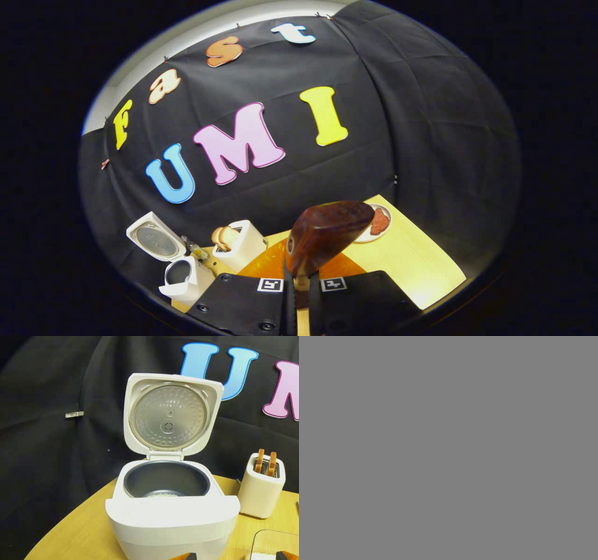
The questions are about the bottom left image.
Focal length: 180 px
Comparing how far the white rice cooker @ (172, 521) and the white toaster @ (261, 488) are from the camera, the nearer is the white rice cooker.
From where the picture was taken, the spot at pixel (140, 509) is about 25.8 cm away.
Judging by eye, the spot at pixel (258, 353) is 57.4 cm from the camera.
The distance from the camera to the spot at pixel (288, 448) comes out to 59.0 cm.
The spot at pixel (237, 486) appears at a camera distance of 63.5 cm.
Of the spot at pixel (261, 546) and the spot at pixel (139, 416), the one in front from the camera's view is the spot at pixel (261, 546).
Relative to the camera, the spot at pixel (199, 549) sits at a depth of 25.9 cm.
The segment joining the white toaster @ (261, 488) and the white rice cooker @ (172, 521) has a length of 32.8 cm.
